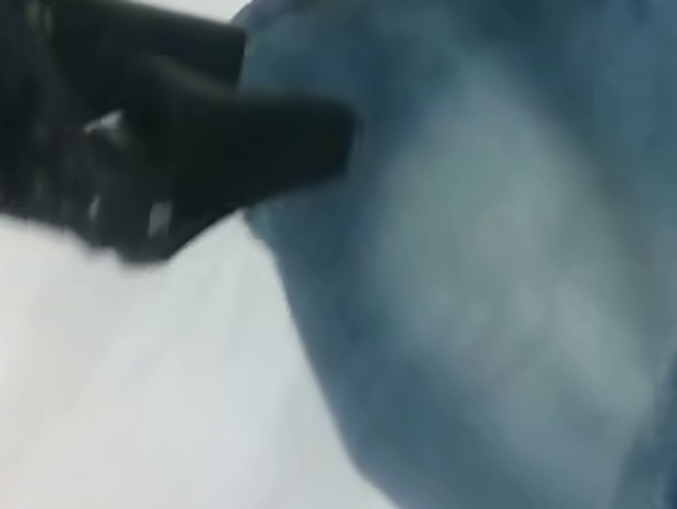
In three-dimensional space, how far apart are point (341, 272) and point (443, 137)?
0.054 m
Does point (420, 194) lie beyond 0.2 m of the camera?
Yep
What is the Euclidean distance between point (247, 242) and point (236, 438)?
0.077 m
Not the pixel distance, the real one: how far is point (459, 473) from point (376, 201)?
0.088 m
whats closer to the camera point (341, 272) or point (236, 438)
Point (341, 272)
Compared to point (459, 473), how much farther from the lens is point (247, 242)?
0.156 m
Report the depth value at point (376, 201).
0.430 m
